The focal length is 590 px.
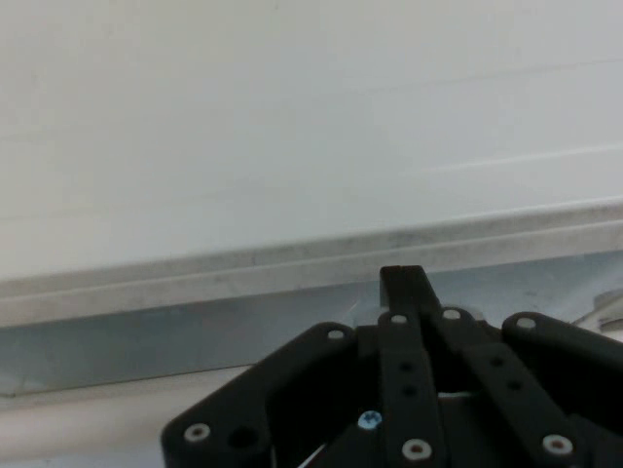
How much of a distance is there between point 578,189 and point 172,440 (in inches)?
5.88

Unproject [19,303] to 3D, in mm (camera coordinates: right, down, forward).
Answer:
(-96, 23, 195)

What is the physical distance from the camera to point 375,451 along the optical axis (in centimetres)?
10.3

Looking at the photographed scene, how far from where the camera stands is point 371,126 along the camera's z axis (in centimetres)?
20.5

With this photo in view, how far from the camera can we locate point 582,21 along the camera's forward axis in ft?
0.71

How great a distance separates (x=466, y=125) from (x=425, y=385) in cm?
11.6

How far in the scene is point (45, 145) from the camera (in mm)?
208

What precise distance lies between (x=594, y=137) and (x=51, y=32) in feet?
0.66

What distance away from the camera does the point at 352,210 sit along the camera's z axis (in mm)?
193

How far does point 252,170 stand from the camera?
20.1 centimetres

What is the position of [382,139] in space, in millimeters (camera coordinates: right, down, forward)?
(24, -32, 203)

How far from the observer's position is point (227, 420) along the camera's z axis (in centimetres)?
11.0

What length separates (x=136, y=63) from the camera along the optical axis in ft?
0.72

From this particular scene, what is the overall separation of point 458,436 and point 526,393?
0.01 meters

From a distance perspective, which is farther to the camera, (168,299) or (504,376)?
(168,299)

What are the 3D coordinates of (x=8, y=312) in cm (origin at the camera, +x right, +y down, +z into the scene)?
(-10.1, 2.6, 19.7)

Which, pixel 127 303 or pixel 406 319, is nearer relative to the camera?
pixel 406 319

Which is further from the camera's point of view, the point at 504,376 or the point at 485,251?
the point at 485,251

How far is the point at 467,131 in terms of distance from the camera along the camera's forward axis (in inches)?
7.95

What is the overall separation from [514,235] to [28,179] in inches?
6.50

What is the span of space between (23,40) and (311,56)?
10.9 cm
